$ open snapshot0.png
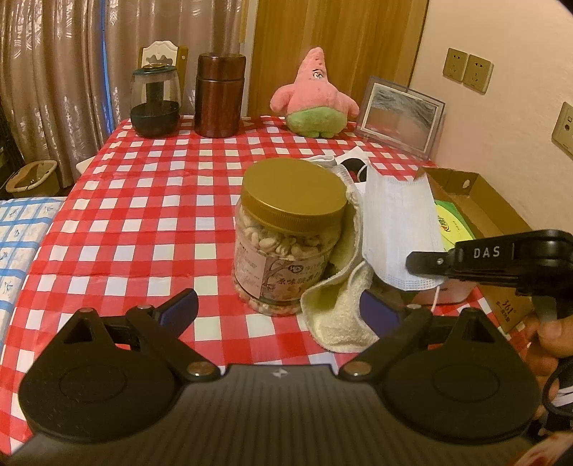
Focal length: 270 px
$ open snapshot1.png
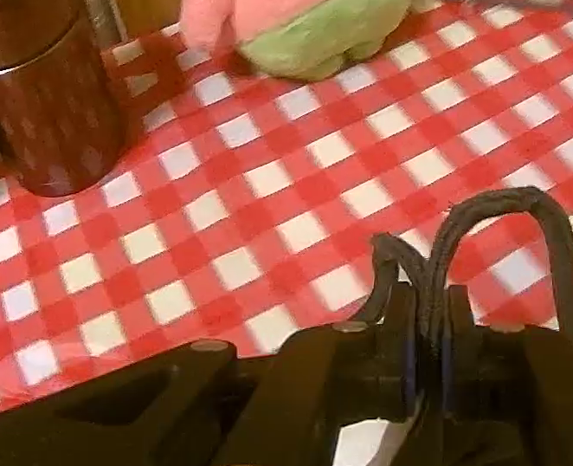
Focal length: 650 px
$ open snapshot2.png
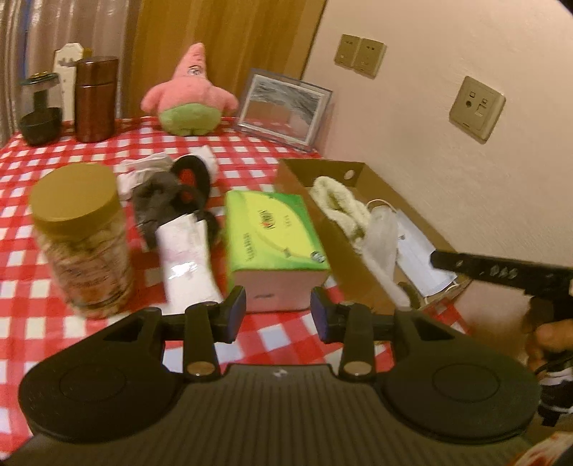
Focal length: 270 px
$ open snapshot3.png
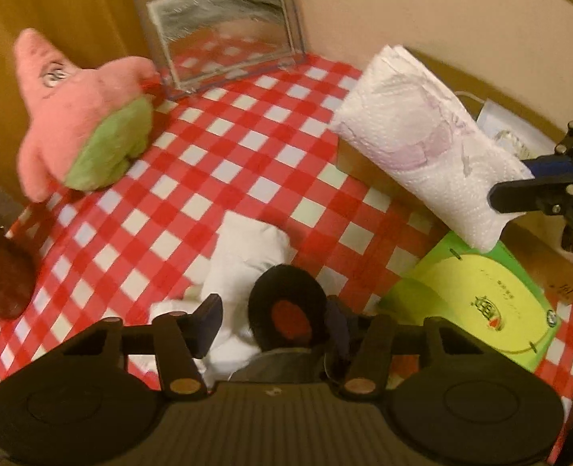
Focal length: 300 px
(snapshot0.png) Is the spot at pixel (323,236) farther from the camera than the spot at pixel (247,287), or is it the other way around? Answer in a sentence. Between the spot at pixel (323,236) and the spot at pixel (247,287), the one lying at greater depth is the spot at pixel (247,287).
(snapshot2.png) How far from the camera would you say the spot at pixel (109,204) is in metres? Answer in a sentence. From the lens, the spot at pixel (109,204) is about 0.186 m away.
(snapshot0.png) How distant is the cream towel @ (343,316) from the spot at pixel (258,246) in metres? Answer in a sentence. The distance of the spot at pixel (258,246) from the cream towel @ (343,316) is about 0.105 m.
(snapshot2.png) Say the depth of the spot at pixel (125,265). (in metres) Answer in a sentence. The camera's distance to the spot at pixel (125,265) comes out to 0.235 m.
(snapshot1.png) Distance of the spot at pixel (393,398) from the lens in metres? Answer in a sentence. As far as I can tell, the spot at pixel (393,398) is 0.102 m from the camera.
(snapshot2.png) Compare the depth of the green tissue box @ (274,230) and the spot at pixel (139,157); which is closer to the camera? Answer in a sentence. Comparing the green tissue box @ (274,230) and the spot at pixel (139,157), the smaller distance from the camera belongs to the green tissue box @ (274,230).
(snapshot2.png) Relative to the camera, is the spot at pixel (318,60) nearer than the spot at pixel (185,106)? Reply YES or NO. NO
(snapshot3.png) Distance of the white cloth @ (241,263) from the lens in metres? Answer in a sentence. From where the picture was taken, the white cloth @ (241,263) is about 0.221 m away.
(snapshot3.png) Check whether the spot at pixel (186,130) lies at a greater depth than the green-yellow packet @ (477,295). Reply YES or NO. YES
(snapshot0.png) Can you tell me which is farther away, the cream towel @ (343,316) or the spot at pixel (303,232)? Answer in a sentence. For the cream towel @ (343,316) versus the spot at pixel (303,232), the deeper object is the cream towel @ (343,316).
